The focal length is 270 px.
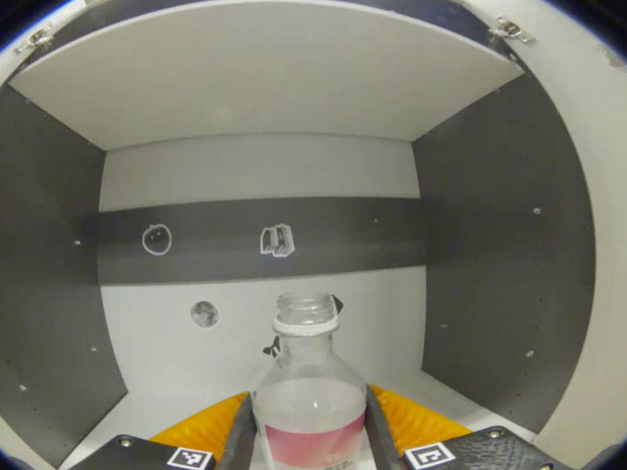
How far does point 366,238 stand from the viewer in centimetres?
37.8

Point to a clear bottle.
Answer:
(310,420)

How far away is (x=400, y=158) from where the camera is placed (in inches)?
15.64

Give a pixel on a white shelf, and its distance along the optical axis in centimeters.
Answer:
(266, 75), 23.1 centimeters

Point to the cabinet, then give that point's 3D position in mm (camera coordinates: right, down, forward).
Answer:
(165,408), at (-220, 290, 276)

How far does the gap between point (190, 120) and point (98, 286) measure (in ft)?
0.976

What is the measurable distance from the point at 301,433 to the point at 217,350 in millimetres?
278

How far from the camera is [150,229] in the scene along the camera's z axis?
0.324 metres

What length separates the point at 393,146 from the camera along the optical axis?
0.397 metres

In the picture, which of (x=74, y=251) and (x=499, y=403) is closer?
(x=499, y=403)

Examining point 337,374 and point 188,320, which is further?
point 188,320

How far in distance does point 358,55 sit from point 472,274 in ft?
1.017

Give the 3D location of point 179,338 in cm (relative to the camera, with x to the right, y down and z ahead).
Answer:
(-18.9, 16.3, 32.0)

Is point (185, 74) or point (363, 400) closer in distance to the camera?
point (363, 400)

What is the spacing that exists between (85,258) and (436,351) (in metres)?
0.546

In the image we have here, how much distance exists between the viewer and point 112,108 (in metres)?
0.220

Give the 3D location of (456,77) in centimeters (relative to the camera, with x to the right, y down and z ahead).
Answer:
(15.9, -20.1, 21.7)

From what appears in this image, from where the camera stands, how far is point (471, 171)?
28.8cm

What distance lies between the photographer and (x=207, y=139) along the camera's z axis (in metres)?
0.348

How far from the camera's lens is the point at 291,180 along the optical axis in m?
0.365
